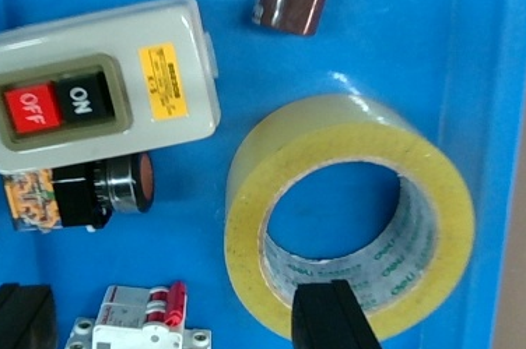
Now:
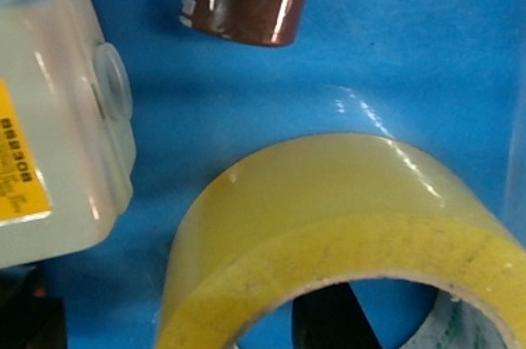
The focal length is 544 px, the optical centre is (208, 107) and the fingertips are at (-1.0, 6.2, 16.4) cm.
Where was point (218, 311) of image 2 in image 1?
[270, 177]
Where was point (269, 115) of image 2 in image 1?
[296, 81]
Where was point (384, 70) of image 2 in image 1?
[365, 55]
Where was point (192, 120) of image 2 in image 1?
[250, 83]
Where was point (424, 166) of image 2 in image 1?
[386, 109]
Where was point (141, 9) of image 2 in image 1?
[225, 14]
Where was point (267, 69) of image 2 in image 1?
[297, 52]
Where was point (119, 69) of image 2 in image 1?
[212, 48]
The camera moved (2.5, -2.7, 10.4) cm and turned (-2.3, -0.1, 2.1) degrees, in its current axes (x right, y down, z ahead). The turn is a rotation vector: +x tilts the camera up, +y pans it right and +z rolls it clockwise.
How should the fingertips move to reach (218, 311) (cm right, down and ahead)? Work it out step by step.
In image 1: (270, 177)
Lens distortion: small
Corrected for the turn = (270, 177) rotated by (2.3, 0.1, -2.1) degrees = (273, 153)
Parallax in y = 153 − 311 = -158 px
Pixels from centre = 153 − 107 = 46 px
Depth = (focal length × move down − pixels from centre × move ahead) ÷ parallax = (544 × (-2.7) − 46 × 10.4) ÷ (-158) = (-1468.8 − 478.4) ÷ (-158) = -1947.2 ÷ (-158) = 12.3 cm
Right of the camera = (x − centre x) × depth ÷ focal length = (218 − 208) × 12.3 ÷ 544 = 0.2 cm
Down from the camera = (y − centre y) × depth ÷ focal length = (311 − 107) × 12.3 ÷ 544 = 4.6 cm
Offset = (right, down, depth) − fingertips = (0.2, 4.6, 12.3) − (-1.0, 6.2, 16.4) = (1.2, -1.6, -4.1) cm
Would the fingertips close on that exact spot? no
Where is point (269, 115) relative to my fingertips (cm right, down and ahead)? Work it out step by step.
In image 1: (296, 81)
Lens distortion: small
Corrected for the turn = (296, 81) rotated by (2.3, 0.1, -2.1) degrees = (296, 56)
Parallax in y = 56 − 115 = -59 px
Pixels from centre = 56 − 107 = -51 px
Depth = (focal length × move down − pixels from centre × move ahead) ÷ parallax = (544 × (-2.7) − (-51) × 10.4) ÷ (-59) = (-1468.8 − (-530.4)) ÷ (-59) = -938.4 ÷ (-59) = 15.9 cm
Right of the camera = (x − centre x) × depth ÷ focal length = (269 − 208) × 15.9 ÷ 544 = 1.8 cm
Down from the camera = (y − centre y) × depth ÷ focal length = (115 − 107) × 15.9 ÷ 544 = 0.2 cm
Offset = (right, down, depth) − fingertips = (1.8, 0.2, 15.9) − (-1.0, 6.2, 16.4) = (2.8, -6.0, -0.5) cm
Would the fingertips close on that exact spot? no
